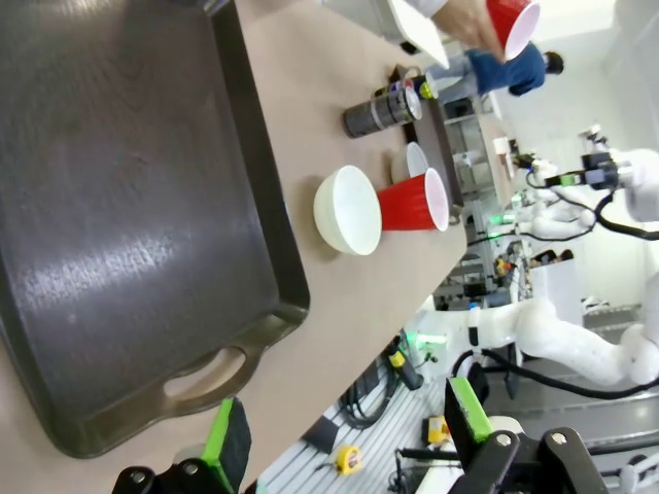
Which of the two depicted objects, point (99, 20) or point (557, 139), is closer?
point (99, 20)

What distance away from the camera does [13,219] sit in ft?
0.607

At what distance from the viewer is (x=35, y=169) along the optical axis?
0.199m

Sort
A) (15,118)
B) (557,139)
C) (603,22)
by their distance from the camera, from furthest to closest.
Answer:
(557,139)
(603,22)
(15,118)

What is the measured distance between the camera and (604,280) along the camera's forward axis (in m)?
3.230

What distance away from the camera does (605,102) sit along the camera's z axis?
3.017 meters

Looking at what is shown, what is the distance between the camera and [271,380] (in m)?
0.378

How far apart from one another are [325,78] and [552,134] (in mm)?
3998

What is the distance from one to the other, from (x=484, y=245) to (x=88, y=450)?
90.28 inches

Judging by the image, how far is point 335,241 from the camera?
443mm

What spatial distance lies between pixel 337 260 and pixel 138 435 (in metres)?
0.327

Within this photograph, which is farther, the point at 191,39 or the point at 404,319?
the point at 404,319

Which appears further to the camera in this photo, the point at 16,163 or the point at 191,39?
the point at 191,39

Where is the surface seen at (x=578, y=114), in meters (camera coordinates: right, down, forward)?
(2.827, -1.547, 3.231)

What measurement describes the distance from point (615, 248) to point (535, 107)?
1763 millimetres

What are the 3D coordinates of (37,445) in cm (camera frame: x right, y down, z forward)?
(-18.9, 12.6, 17.3)

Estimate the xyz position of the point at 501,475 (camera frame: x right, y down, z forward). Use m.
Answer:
(0.043, 0.052, 0.070)

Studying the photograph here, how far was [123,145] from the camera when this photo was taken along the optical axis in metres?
0.263

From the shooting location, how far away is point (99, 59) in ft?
0.781

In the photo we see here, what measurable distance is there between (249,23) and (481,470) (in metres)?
0.489

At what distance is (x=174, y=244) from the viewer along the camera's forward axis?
30.1 centimetres

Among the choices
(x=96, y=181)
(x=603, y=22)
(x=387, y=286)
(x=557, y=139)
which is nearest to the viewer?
(x=96, y=181)

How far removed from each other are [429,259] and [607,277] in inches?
148.59
